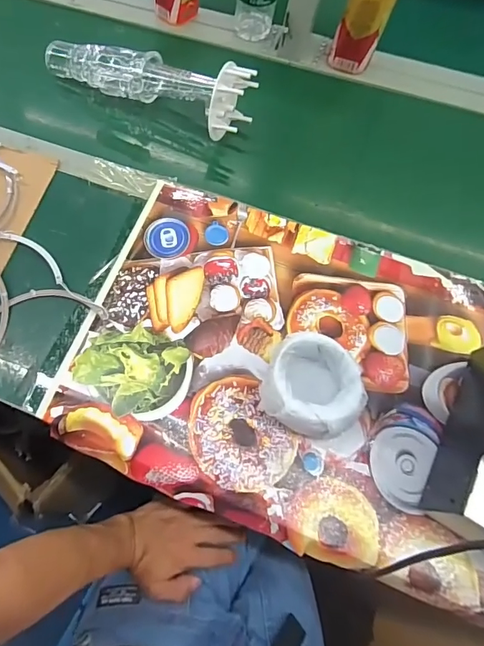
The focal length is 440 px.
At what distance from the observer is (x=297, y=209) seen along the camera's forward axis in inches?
33.43

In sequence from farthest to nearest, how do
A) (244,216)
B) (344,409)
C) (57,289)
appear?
(244,216)
(57,289)
(344,409)

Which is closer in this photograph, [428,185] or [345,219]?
[428,185]

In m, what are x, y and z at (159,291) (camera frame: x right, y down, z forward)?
(-0.101, -0.041, 0.523)

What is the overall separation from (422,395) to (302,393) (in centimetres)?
13.7

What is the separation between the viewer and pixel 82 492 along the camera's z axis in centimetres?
84.5

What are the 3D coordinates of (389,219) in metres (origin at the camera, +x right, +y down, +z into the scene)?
(0.262, -0.194, 0.814)

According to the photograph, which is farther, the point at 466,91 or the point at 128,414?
the point at 466,91

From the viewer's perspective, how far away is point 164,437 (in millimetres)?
475

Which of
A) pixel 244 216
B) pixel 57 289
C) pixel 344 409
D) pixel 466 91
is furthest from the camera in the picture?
pixel 466 91

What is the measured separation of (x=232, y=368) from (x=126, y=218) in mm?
235

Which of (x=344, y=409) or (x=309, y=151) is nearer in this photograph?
(x=344, y=409)

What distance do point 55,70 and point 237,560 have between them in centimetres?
73.7

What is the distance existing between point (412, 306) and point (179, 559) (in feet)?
1.323

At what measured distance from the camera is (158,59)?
1.914 feet

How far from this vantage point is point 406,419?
51.7cm

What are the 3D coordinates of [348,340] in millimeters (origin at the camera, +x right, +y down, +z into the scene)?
(118, 14, 536)

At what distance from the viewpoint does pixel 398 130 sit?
715 mm

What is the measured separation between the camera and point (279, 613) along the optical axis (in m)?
0.567

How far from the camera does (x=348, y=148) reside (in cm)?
75.9

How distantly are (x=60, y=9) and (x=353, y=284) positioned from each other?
0.706m

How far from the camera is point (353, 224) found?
2.740 feet

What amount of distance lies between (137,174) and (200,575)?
0.509 m
